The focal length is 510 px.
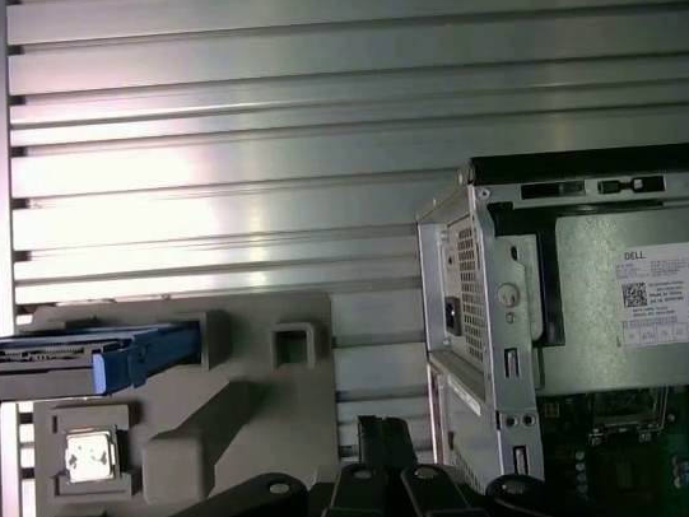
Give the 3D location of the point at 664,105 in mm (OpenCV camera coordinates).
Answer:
(246, -118, 378)

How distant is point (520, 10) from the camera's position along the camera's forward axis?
38.1 cm

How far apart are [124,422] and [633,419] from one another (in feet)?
1.164

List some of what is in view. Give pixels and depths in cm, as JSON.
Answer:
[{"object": "disk", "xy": [60, 358], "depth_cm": 21.9}, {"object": "grey holder block", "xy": [243, 411], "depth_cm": 35.0}]

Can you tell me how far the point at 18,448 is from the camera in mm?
373

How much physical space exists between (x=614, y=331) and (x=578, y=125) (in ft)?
0.724

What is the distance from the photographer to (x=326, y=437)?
0.367m

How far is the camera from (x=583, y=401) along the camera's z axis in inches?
13.67

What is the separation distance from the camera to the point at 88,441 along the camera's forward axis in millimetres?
352

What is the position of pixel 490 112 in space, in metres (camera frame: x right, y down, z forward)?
(0.112, -0.111, 0.379)

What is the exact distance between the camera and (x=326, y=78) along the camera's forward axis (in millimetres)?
381

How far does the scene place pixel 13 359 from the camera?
0.724 ft

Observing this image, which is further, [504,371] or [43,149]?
[43,149]

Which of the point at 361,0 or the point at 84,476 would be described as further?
the point at 361,0

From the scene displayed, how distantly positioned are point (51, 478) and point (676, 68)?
0.552 m

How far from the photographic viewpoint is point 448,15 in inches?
15.03

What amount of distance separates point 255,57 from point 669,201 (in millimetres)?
298

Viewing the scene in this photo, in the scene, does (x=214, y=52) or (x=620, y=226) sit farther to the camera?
(x=214, y=52)
